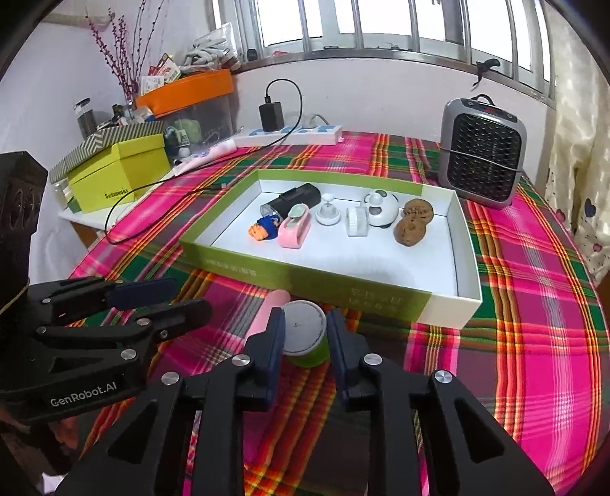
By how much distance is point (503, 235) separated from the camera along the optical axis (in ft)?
0.647

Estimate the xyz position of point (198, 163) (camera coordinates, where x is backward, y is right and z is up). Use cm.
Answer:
(-42.4, -21.9, 19.0)

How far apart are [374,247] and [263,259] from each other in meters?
0.103

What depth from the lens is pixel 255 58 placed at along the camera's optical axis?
48.5 cm

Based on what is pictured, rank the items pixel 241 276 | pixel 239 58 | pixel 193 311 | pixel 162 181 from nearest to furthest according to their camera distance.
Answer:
1. pixel 193 311
2. pixel 241 276
3. pixel 162 181
4. pixel 239 58

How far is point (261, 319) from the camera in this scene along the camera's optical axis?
0.142 m

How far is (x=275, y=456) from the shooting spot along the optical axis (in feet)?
0.313

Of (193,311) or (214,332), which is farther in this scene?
(214,332)

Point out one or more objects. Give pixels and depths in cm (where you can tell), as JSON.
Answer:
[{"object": "white lid", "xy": [305, 336], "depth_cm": 11.7}, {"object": "pink case", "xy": [273, 305]}, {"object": "green tray", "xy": [305, 277], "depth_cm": 15.3}]

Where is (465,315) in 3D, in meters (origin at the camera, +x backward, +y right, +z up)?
(-0.125, 0.107, -0.040)

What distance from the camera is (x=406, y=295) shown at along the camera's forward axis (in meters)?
0.131

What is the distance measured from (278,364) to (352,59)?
629mm

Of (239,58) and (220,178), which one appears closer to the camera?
(220,178)

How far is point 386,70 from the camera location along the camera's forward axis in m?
0.405

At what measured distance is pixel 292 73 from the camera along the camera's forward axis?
0.483m

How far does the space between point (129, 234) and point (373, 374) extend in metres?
0.368

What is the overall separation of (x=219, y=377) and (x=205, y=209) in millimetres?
273

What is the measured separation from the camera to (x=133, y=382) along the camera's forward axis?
0.063m
